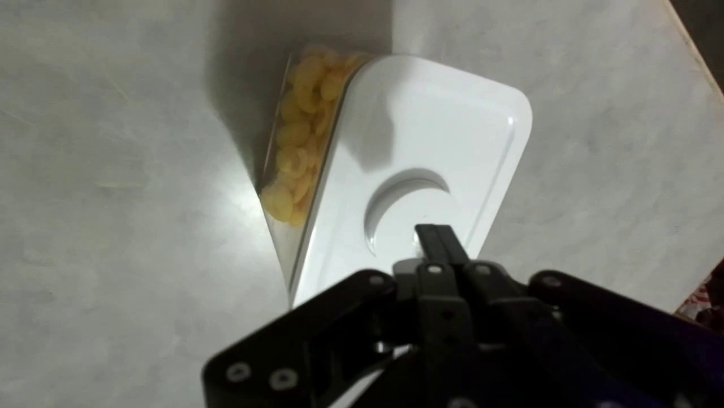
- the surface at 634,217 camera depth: 57.6 centimeters
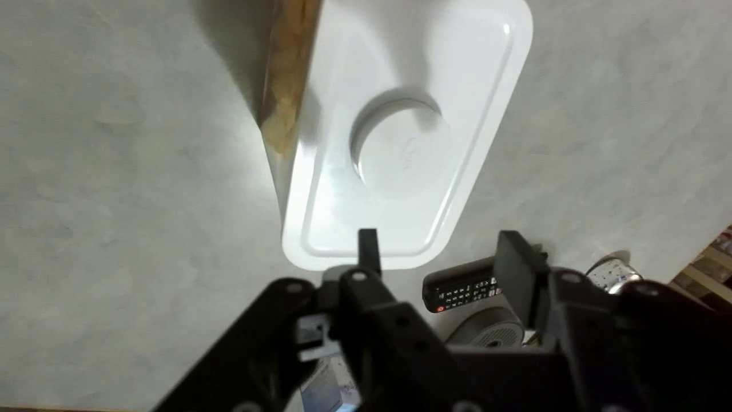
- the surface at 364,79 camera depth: 18.5 centimeters
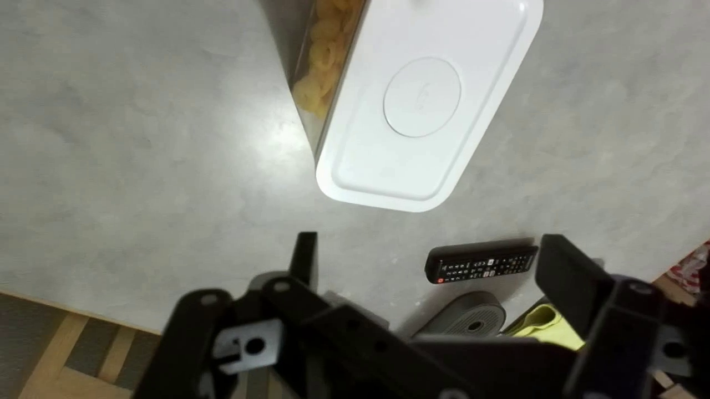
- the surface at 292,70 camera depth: 37.7 centimeters
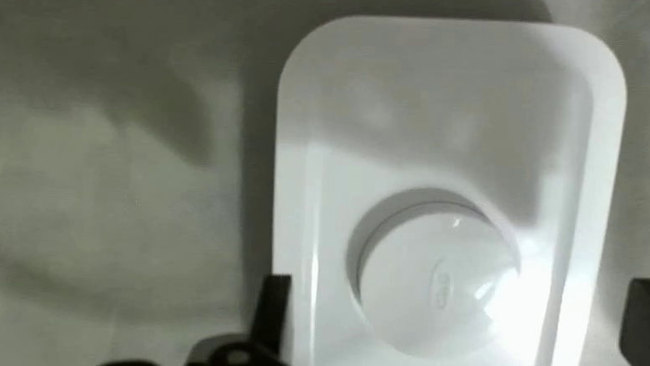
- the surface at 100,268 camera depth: 23.2 centimeters
